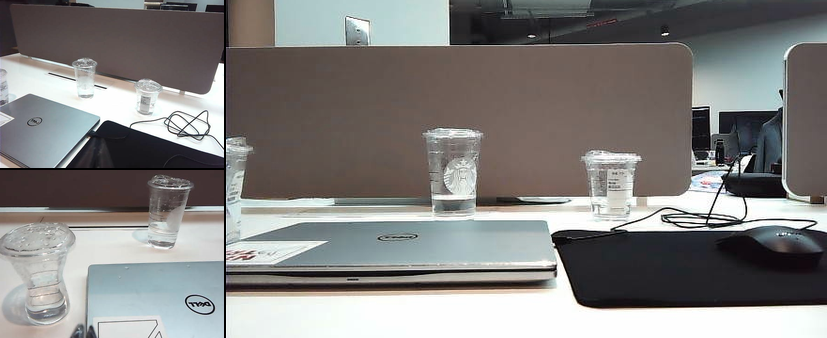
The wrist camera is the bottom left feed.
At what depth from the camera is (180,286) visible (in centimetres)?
34.5

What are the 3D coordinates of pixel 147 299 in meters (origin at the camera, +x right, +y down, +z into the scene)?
(0.053, 0.067, 0.318)

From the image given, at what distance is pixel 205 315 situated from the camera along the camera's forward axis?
0.295m

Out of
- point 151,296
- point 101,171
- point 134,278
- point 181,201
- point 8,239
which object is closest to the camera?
point 8,239

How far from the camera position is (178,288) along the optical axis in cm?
34.3

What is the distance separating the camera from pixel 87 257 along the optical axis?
0.457 meters

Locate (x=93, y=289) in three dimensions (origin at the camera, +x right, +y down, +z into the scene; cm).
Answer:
(-2.9, 5.6, 33.4)

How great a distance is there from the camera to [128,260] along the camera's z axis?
451 mm

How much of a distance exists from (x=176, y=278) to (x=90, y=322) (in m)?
0.171

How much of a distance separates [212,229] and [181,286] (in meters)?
0.334

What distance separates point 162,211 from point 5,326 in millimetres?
358

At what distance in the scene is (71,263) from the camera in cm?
43.8

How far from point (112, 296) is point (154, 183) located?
10.28 inches

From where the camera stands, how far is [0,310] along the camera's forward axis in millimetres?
319

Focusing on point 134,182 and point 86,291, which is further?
point 134,182

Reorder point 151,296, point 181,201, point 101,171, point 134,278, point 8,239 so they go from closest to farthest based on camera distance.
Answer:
1. point 8,239
2. point 151,296
3. point 134,278
4. point 181,201
5. point 101,171

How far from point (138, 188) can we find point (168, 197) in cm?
27.0

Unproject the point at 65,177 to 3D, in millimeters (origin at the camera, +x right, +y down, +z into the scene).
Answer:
(-144, -238, 645)

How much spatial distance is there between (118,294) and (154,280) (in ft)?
0.236

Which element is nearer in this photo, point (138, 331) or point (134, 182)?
point (138, 331)

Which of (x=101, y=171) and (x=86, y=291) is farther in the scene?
(x=101, y=171)

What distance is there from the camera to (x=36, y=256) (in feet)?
0.748

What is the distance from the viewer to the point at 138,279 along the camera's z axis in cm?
35.9
